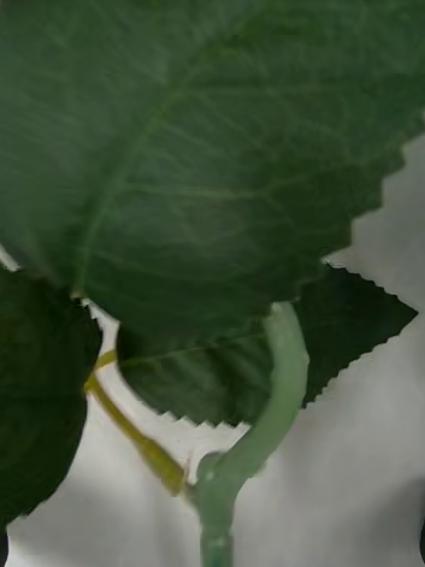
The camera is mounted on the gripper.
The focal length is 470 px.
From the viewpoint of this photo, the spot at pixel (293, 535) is 10.8 cm away.
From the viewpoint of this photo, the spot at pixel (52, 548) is 11.3 cm away.
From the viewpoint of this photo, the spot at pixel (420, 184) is 9.2 cm away.
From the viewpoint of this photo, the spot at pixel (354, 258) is 9.5 cm away.
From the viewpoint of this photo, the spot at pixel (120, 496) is 10.9 cm away.
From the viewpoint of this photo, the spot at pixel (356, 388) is 10.1 cm away.
